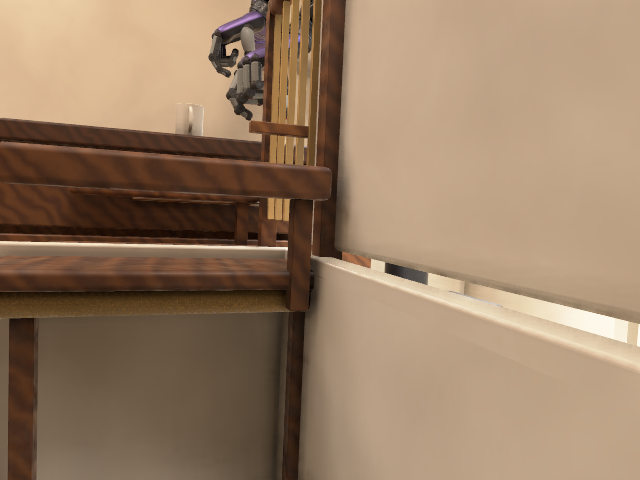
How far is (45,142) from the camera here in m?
1.150

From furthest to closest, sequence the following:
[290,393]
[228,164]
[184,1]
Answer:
[184,1] > [290,393] > [228,164]

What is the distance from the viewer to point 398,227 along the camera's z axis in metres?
0.574

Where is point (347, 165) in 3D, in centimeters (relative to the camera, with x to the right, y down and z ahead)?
(4.2, -11.4, 73.3)

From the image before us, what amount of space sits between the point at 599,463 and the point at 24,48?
7.579ft

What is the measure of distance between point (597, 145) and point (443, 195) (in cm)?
17.9

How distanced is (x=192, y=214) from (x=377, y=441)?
34.63 inches

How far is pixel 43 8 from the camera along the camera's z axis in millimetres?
1935

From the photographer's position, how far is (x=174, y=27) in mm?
2098

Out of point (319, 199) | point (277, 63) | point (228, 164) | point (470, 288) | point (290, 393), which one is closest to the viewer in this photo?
point (228, 164)

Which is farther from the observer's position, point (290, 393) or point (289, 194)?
point (290, 393)

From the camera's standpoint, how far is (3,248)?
30.23 inches

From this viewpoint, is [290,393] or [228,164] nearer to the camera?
[228,164]

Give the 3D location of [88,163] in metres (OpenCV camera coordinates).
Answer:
(-0.294, -0.097, 0.610)

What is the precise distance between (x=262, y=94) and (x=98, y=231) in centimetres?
86.1

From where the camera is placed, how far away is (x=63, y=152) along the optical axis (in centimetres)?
60.0

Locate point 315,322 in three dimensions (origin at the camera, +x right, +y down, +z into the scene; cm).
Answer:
(-0.7, 12.6, 73.4)

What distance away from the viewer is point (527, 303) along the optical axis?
2214 mm

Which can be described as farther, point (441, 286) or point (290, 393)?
point (441, 286)

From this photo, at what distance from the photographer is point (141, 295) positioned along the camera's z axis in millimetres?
679

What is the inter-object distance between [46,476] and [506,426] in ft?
2.644

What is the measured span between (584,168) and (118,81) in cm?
209.9

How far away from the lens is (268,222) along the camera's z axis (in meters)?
1.209
